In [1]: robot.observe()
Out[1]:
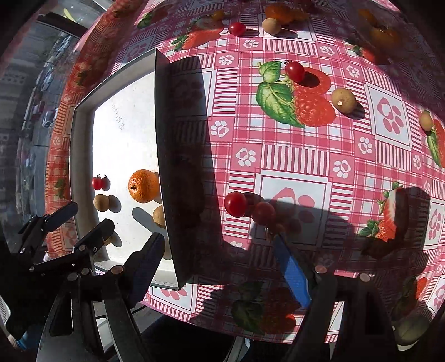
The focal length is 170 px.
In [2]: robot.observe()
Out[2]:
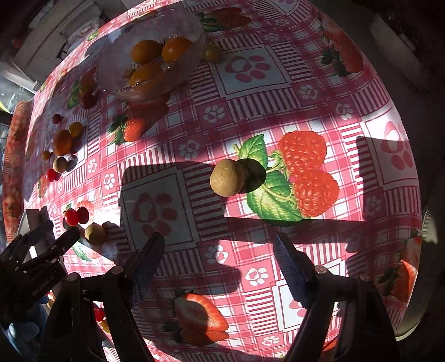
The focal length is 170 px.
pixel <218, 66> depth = 0.15 meters
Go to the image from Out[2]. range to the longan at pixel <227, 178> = 0.12 meters
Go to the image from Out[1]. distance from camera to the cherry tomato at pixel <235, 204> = 0.15 meters
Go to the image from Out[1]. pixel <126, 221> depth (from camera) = 0.21 meters
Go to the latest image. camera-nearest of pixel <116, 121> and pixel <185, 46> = pixel <185, 46>
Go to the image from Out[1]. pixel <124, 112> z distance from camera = 0.20 meters
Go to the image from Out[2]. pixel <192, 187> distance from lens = 0.15 meters
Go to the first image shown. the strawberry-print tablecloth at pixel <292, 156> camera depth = 0.15 meters
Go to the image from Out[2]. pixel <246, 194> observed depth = 0.14 meters
